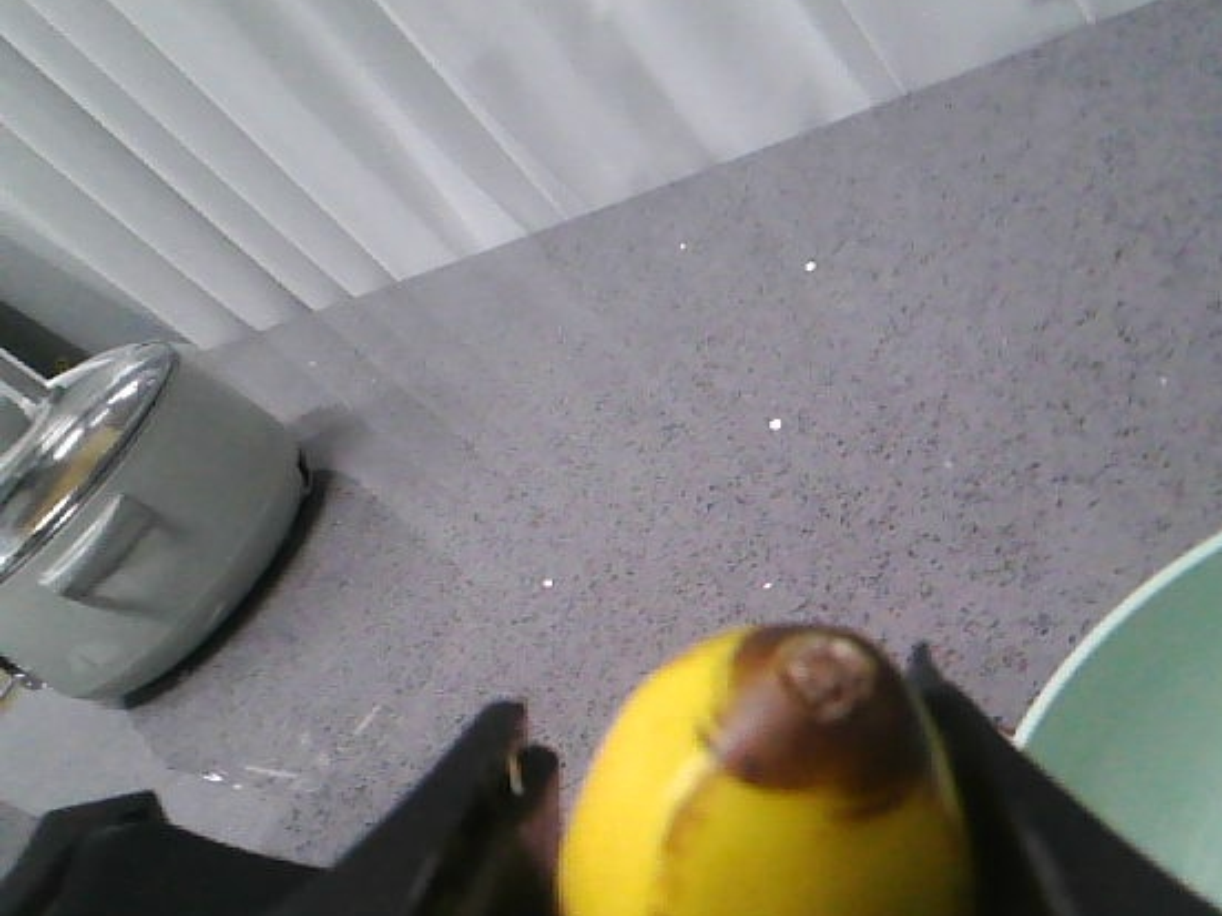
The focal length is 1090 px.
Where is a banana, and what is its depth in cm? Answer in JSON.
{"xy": [766, 852], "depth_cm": 7.4}
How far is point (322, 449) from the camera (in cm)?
89.7
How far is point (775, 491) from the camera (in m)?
0.508
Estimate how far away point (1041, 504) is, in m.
0.408
